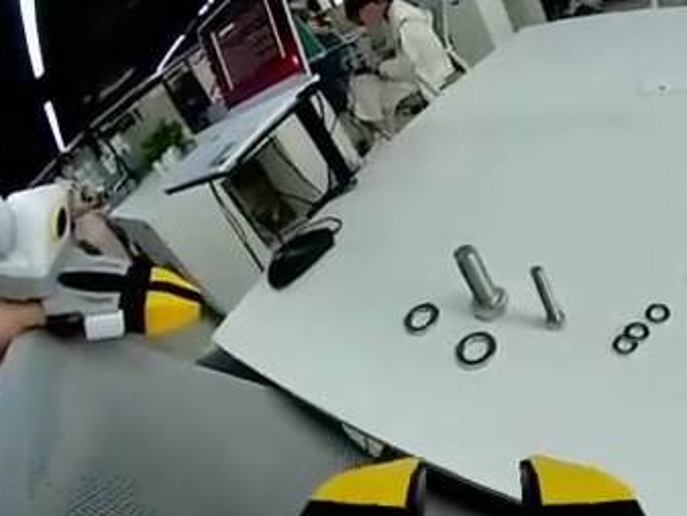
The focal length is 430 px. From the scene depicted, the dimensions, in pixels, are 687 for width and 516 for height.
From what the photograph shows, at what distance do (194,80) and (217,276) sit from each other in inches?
144.12

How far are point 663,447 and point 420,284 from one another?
0.943 feet

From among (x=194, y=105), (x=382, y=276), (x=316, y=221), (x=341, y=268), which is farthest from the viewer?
(x=194, y=105)

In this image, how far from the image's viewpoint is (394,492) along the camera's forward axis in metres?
0.087

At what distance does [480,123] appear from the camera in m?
0.673

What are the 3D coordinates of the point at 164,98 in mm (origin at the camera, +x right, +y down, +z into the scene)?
(-2352, -1939, 4839)

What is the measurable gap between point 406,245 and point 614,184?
249mm

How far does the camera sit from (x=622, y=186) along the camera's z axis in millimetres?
373

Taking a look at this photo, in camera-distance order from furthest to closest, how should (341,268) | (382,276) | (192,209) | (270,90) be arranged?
(192,209) > (270,90) > (341,268) > (382,276)

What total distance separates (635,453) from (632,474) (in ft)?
0.046

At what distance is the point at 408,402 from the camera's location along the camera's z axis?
0.335m

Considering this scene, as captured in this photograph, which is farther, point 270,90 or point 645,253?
point 270,90

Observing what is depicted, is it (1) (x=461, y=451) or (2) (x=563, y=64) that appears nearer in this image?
(1) (x=461, y=451)

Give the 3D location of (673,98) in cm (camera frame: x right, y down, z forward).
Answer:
(43.8, -23.3, 43.7)

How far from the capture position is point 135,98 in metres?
4.907

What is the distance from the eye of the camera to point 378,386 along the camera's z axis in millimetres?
367

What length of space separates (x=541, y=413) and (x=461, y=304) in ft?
0.463

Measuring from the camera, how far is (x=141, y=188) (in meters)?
3.550

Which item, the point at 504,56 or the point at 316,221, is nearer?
the point at 316,221

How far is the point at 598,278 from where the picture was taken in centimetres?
31.2

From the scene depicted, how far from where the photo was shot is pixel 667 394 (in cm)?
20.8

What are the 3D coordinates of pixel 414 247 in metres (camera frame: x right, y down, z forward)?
(0.083, -0.012, 0.495)

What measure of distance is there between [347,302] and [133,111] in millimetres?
5364
